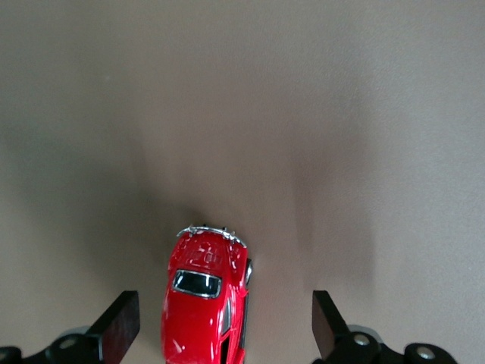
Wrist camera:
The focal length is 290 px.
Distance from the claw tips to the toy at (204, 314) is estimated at 3.1 centimetres.
